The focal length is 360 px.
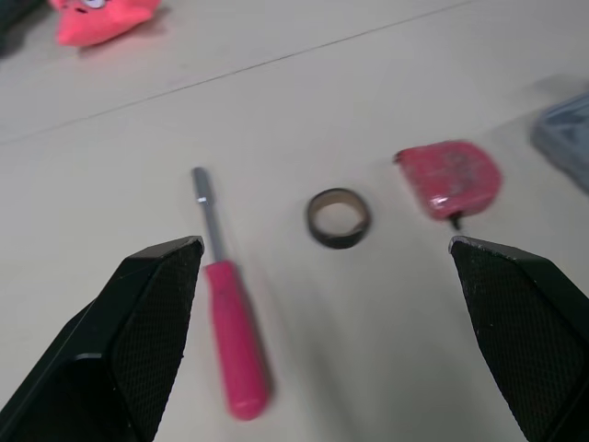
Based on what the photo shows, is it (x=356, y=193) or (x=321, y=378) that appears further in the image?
(x=356, y=193)

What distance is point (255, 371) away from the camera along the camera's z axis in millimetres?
177

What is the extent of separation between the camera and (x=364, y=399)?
0.176 meters

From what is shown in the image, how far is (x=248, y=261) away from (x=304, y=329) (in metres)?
0.056

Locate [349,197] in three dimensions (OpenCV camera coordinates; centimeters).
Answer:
(3.7, -1.5, 24.7)

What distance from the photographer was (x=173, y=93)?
339 mm

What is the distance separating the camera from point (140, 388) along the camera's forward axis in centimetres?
6.4

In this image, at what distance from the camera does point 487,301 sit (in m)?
0.084

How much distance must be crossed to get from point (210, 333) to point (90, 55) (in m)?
0.357

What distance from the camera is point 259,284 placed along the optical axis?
21.9 cm

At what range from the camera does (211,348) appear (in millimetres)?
198

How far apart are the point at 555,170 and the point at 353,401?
210 mm

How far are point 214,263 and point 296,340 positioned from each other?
0.065 m

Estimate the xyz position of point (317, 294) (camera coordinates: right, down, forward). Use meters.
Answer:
(0.014, 0.044, 0.213)

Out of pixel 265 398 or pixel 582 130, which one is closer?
pixel 265 398

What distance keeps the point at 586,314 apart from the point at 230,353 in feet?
0.508

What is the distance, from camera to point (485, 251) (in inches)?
3.38

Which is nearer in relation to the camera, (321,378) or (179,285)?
(179,285)

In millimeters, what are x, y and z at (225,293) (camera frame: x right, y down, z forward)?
(-39, 41, 201)

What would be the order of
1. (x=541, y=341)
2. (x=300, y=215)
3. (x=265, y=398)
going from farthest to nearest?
(x=300, y=215) → (x=265, y=398) → (x=541, y=341)

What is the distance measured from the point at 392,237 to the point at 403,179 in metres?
0.050

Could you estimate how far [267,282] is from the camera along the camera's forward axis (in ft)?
0.721

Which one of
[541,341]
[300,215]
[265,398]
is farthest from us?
[300,215]
